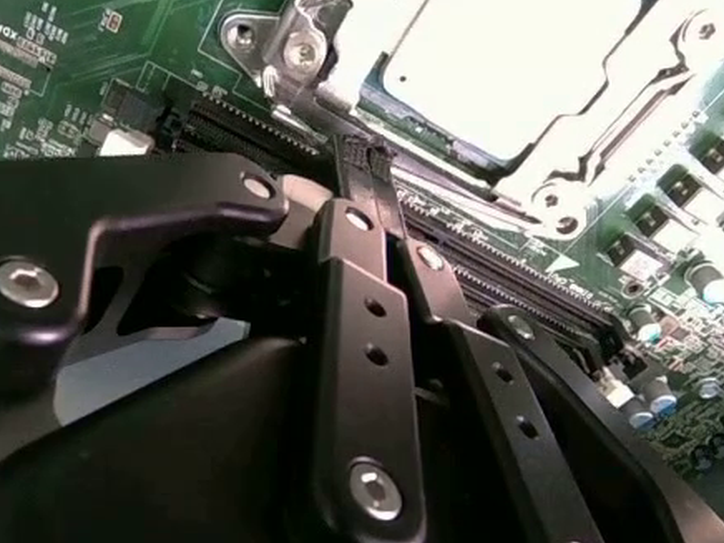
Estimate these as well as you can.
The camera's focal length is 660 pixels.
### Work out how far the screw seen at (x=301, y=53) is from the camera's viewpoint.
Looks like 14.0 centimetres.

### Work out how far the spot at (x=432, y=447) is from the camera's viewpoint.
Looks like 9.3 centimetres.

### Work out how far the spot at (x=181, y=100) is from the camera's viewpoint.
Looks like 14.2 centimetres.

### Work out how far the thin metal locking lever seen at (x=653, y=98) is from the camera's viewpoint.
Looks like 15.4 centimetres.

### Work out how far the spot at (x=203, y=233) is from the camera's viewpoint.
Looks like 10.9 centimetres.

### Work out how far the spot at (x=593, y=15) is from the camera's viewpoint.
Looks like 13.9 centimetres.

